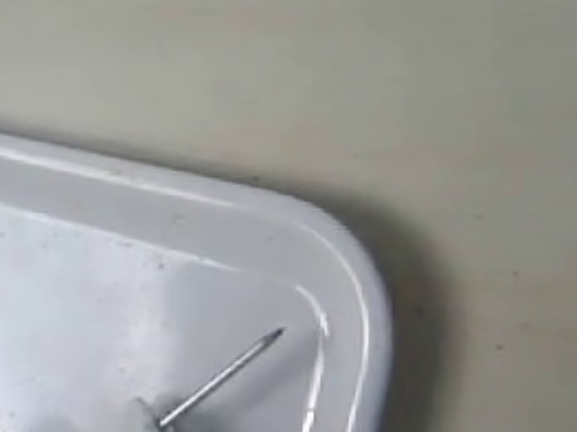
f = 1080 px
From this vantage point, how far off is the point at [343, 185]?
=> 245 millimeters from the camera.
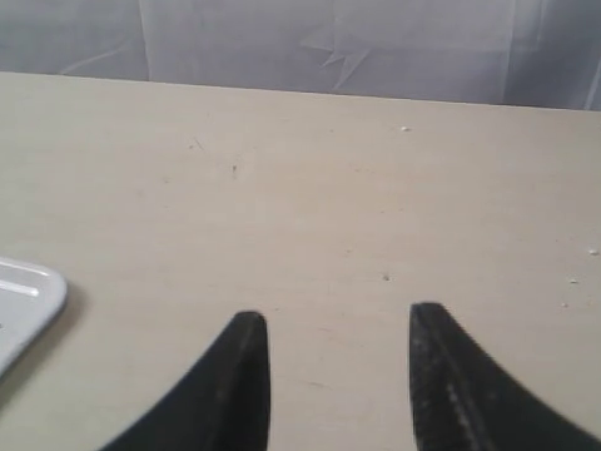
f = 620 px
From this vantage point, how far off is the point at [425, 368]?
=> 103 millimeters from the camera.
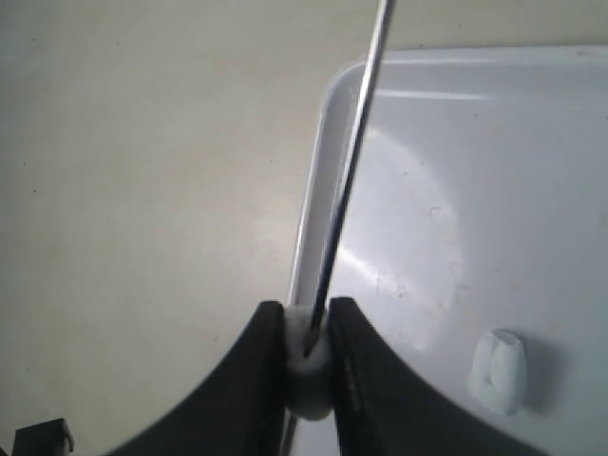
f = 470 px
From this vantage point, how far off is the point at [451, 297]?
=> 209 millimeters from the camera.
